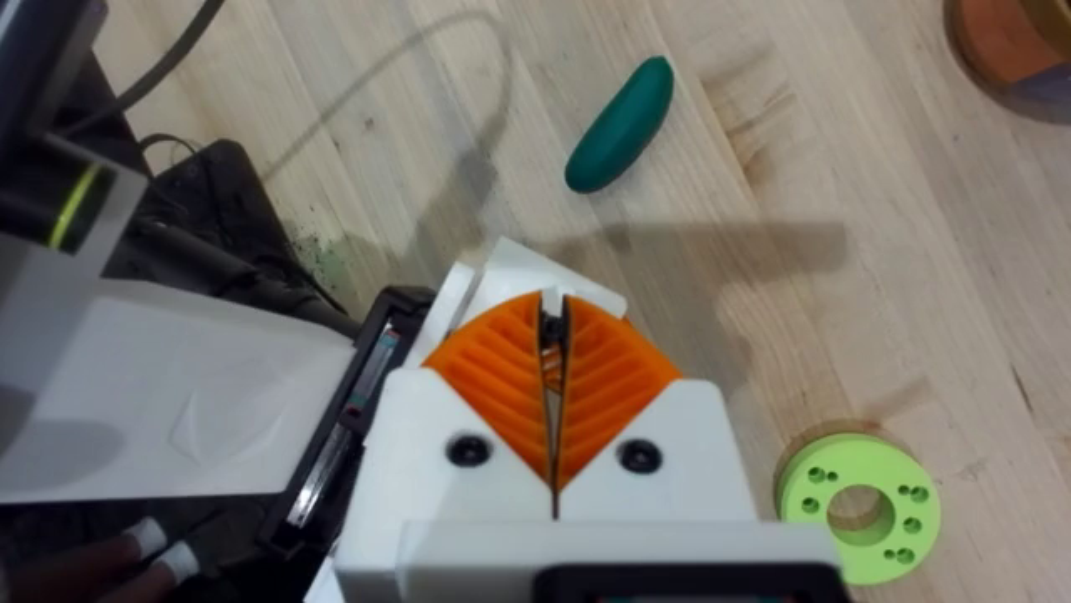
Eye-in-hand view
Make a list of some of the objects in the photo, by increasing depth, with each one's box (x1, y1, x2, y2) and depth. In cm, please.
- green cucumber: [566, 57, 674, 193]; 35.0 cm
- lime green plastic ring: [776, 434, 940, 585]; 36.6 cm

